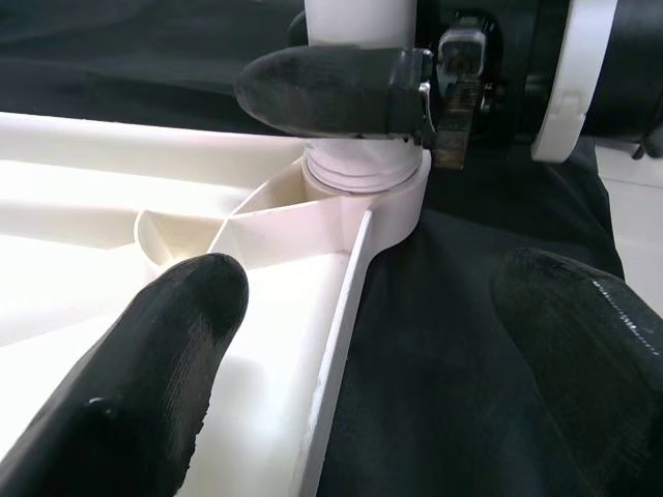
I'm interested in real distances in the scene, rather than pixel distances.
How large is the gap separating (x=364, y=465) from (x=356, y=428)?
1.2cm

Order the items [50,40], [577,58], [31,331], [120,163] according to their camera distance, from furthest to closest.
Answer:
[50,40] > [120,163] > [31,331] > [577,58]

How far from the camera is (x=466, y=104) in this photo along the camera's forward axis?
11.1 cm

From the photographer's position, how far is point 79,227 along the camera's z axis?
0.190 metres

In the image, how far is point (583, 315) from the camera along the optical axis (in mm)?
69

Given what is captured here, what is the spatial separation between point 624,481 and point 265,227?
5.12 inches

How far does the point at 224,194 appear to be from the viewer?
20.5 cm

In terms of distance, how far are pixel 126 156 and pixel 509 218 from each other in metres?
0.187

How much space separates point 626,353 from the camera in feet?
0.199

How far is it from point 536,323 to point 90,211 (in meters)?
0.183

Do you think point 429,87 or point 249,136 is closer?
point 429,87

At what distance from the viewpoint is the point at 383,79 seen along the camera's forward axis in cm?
10.8

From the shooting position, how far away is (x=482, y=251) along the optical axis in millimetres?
188

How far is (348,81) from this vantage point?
10.9 centimetres

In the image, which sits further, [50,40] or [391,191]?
[50,40]

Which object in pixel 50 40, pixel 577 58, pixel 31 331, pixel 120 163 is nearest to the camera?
pixel 577 58

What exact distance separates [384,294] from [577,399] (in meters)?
0.110

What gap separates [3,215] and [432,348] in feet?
0.655

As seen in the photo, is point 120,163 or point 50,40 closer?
point 120,163

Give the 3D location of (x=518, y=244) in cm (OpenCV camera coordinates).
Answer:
(8.1, -0.1, 18.9)

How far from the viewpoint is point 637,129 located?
0.376 feet

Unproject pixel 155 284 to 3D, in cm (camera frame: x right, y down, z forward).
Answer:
(-3.3, 0.7, 7.6)

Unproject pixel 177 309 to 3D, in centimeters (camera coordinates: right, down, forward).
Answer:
(-2.7, 1.0, 7.0)
